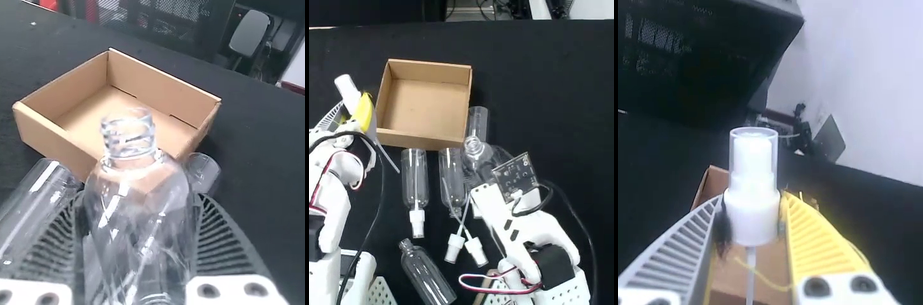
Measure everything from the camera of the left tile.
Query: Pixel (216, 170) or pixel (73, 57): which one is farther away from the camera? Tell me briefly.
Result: Pixel (73, 57) is further.
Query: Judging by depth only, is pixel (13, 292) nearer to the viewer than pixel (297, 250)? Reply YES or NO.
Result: YES
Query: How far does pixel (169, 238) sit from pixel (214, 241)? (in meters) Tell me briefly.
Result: About 0.018 m, straight-line.
